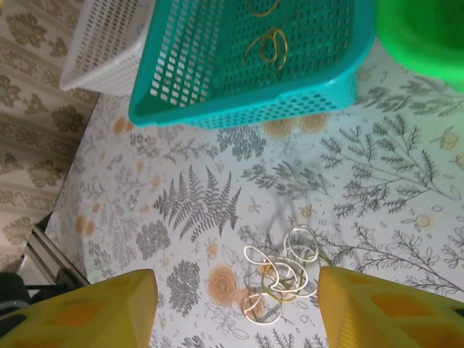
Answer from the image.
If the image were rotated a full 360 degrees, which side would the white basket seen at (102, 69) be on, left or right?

left

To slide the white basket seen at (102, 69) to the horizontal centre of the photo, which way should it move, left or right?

right

